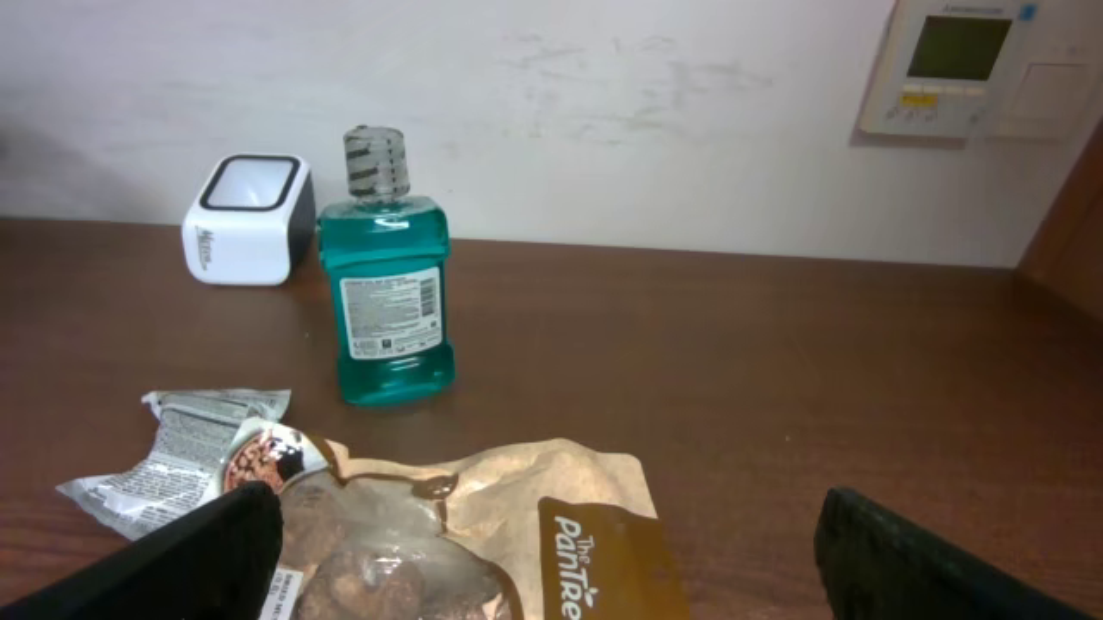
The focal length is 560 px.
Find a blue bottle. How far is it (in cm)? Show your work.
Position in the image: (385, 226)
Endpoints: (325, 267), (443, 262)
Apparent size = sqrt((443 - 325)**2 + (267 - 262)**2) = 118 px
Real size ~ 6.8 cm
Distance = focal length * real size / apparent size = 560 * 6.8 / 118 = 32.3 cm
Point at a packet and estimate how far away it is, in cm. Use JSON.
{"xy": [504, 534], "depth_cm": 24.9}
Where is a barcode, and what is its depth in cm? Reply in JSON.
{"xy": [431, 281], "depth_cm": 34.6}
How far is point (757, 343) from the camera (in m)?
0.47
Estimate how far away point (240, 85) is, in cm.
55.3
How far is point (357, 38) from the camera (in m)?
0.53
